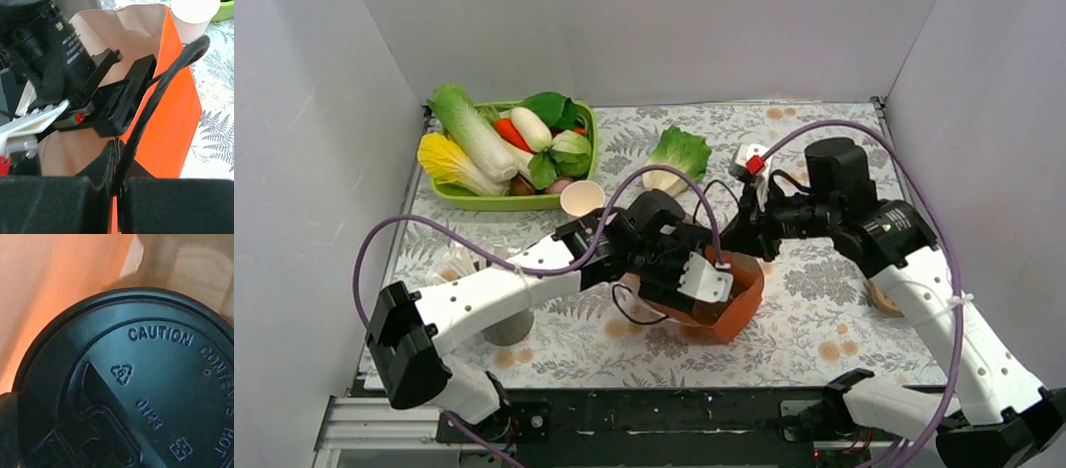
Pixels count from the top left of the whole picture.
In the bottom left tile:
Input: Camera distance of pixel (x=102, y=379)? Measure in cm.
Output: 14.5
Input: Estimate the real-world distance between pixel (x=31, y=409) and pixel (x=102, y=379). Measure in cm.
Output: 2.4
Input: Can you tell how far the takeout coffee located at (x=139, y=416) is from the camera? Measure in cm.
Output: 14.4
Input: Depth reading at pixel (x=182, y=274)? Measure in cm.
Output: 16.2
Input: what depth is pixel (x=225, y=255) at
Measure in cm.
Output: 15.9
